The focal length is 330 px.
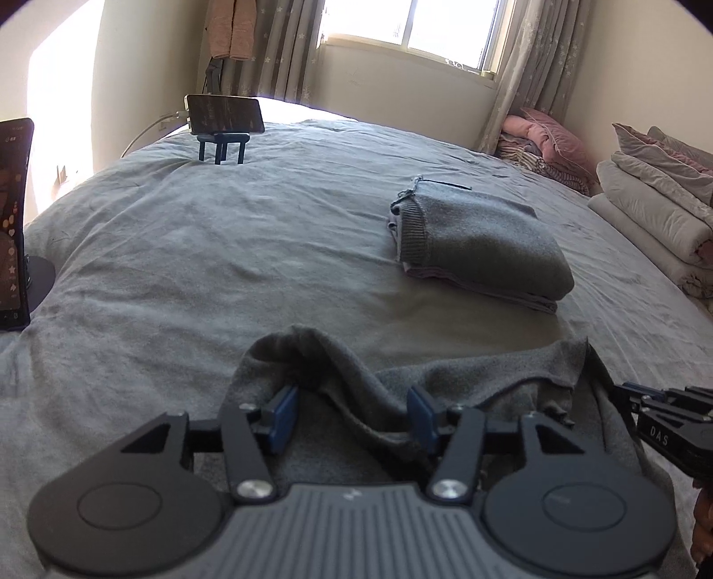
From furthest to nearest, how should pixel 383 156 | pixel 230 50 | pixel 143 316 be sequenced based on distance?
pixel 230 50 → pixel 383 156 → pixel 143 316

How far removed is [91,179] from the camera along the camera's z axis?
0.339 metres

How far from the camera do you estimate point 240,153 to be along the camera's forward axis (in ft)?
1.682

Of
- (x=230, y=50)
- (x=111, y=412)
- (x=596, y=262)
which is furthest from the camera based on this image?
(x=230, y=50)

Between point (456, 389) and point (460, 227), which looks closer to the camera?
point (456, 389)

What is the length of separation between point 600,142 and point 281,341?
257.3cm

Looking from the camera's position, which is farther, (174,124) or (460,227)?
(174,124)

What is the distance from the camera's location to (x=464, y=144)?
213.7 cm

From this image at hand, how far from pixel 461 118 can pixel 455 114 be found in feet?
0.166

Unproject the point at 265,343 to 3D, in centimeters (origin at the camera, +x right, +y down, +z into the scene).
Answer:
(-4.4, 1.5, 16.9)

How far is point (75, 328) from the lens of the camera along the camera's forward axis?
17.0 centimetres

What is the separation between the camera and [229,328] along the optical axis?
0.697 ft

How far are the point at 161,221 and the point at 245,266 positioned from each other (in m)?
0.116

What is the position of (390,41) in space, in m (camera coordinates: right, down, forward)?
(0.272, -1.916, 1.748)

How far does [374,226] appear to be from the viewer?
0.385m

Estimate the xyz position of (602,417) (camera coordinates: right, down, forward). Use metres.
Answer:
(0.204, 0.085, 0.205)

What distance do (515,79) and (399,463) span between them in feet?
8.307

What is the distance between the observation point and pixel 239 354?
0.197 meters

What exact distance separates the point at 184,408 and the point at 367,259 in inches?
8.43

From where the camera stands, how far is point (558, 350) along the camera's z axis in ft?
0.763

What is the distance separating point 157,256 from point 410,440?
240 millimetres

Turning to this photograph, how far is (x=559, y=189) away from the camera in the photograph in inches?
44.12

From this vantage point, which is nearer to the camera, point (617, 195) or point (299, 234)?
point (299, 234)
